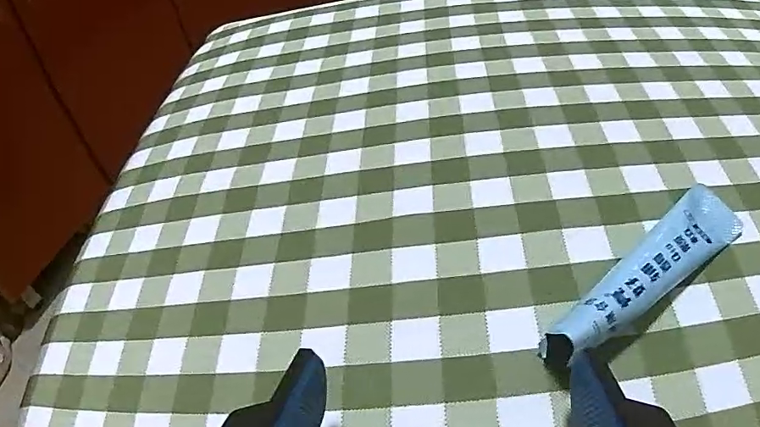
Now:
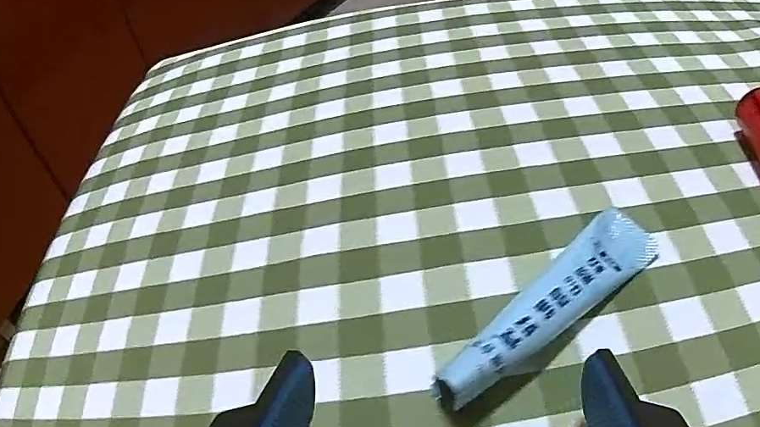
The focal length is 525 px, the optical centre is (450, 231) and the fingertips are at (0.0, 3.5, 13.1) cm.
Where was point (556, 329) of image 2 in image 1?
[660, 292]
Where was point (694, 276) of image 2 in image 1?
out of view
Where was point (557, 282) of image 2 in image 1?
[660, 248]
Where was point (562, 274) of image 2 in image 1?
[662, 242]
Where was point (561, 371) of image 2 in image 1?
[657, 335]
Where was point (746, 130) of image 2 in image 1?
out of view
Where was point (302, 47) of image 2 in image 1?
[375, 17]
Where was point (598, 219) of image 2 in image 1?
[689, 194]
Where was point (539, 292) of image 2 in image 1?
[643, 257]
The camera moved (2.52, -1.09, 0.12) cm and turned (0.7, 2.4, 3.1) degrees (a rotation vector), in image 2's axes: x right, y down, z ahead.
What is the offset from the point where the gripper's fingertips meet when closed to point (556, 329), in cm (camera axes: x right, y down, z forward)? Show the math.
Match in image 1: (660, 292)
Lens distortion: too large to triangulate
Depth by eye ≈ 14.1 cm
Right of the camera = (x − centre x) × depth / focal length = (556 − 450) × 14.1 / 525 = 2.8 cm
Down from the camera = (y − centre y) × depth / focal length = (329 − 231) × 14.1 / 525 = 2.6 cm
Offset = (right, down, depth) − fingertips = (2.8, 2.6, 14.1) − (0.0, 3.5, 13.1) = (2.8, -0.9, 1.0) cm
Between the fingers? maybe
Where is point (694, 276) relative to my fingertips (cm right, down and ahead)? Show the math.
Match in image 1: out of view, so can't triangulate
Depth by eye ≈ 16.0 cm
Right of the camera ≈ 8.1 cm
Down from the camera ≈ 1.5 cm
Offset = (right, down, depth) − fingertips = (8.1, 1.5, 16.0) − (0.0, 3.5, 13.1) = (8.1, -2.0, 2.9) cm
Between the fingers? no
